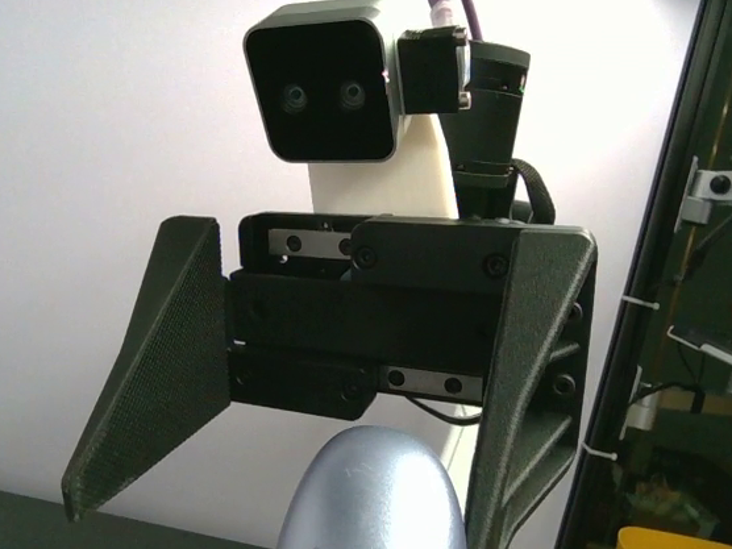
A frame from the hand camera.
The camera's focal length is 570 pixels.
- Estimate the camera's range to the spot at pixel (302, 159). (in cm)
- approx. 18.1 centimetres
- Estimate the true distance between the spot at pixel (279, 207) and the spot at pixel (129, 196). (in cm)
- approx. 19.4 centimetres
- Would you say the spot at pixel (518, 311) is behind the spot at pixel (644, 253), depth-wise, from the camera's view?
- no
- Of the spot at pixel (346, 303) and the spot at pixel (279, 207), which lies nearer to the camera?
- the spot at pixel (346, 303)
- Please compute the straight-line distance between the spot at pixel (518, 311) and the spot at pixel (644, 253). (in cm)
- approx. 66.0 centimetres
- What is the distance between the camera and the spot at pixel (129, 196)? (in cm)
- approx. 73.4 centimetres
